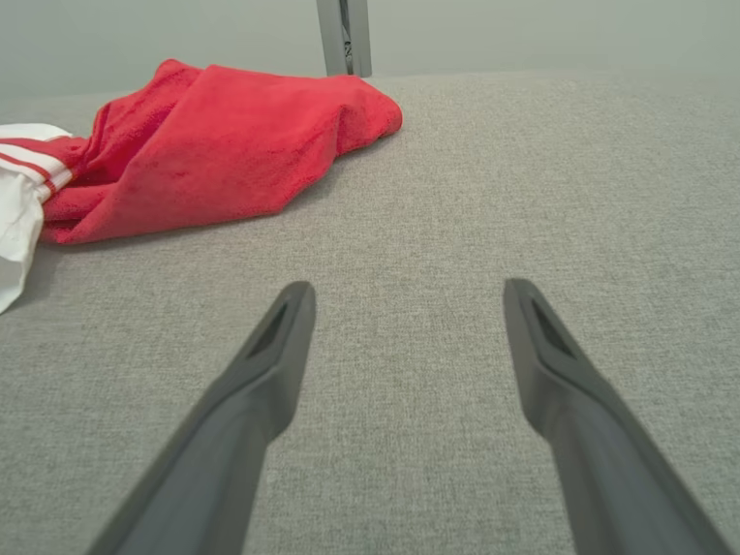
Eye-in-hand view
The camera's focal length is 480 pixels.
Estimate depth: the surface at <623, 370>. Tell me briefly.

Roughly 19.3 centimeters from the viewpoint.

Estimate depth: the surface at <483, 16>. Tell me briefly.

Roughly 73.9 centimeters from the viewpoint.

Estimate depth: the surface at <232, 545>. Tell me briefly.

Roughly 6.7 centimeters from the viewpoint.

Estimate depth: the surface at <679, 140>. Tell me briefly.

Roughly 32.1 centimeters from the viewpoint.

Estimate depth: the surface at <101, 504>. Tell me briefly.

Roughly 17.6 centimeters from the viewpoint.

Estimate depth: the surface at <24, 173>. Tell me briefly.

Roughly 26.3 centimeters from the viewpoint.

